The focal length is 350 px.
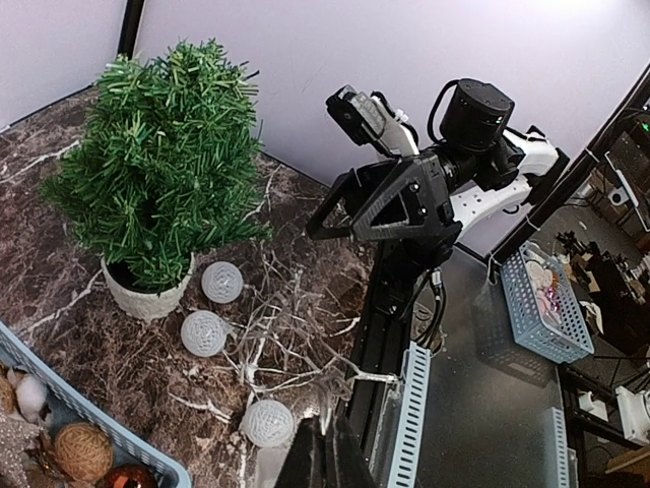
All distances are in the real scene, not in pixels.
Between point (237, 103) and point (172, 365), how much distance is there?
0.274 meters

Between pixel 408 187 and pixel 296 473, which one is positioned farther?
pixel 408 187

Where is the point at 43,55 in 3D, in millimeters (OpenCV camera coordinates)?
(-522, -363, 452)

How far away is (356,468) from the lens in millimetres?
64

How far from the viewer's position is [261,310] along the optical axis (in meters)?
0.440

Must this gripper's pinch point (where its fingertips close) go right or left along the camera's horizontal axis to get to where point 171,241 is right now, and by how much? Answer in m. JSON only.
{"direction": "left", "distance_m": 0.105}

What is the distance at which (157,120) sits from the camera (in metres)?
0.208

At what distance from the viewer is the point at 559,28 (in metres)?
0.429

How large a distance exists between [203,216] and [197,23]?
613 mm

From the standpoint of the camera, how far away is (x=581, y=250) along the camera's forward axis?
124.58 inches

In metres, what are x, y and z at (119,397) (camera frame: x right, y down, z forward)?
(-0.200, 0.153, 0.292)

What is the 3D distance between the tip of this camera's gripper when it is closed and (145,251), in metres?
0.196

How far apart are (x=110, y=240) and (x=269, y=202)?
369 millimetres

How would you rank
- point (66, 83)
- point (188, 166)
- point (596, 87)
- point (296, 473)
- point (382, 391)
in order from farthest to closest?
point (66, 83), point (596, 87), point (382, 391), point (188, 166), point (296, 473)

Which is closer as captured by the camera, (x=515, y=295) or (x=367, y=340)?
(x=367, y=340)

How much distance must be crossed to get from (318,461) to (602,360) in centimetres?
345.5

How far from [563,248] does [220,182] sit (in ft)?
12.915

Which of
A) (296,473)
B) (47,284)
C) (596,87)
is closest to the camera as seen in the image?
(296,473)

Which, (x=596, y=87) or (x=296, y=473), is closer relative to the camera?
(x=296, y=473)

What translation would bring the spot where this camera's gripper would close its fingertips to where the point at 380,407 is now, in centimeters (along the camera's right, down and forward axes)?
(7.9, 15.2, 31.5)

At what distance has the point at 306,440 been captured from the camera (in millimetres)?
76

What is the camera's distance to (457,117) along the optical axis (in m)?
0.300

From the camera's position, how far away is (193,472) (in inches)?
10.81

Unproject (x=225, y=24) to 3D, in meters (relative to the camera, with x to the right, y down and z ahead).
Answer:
(-0.186, -0.455, 0.605)

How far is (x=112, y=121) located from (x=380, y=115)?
8.67 inches

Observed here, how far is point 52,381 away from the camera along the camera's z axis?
0.212m

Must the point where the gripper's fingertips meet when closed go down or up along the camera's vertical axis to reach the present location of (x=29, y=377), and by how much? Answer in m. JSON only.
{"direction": "down", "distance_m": 0.062}
